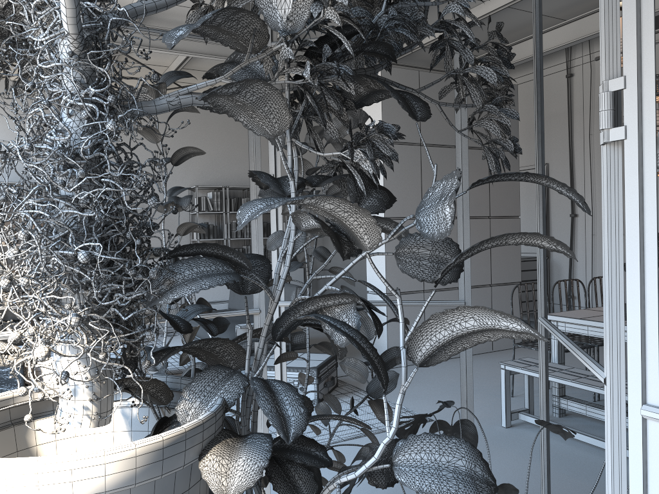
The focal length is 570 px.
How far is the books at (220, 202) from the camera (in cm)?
918.9
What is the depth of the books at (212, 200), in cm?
915.3
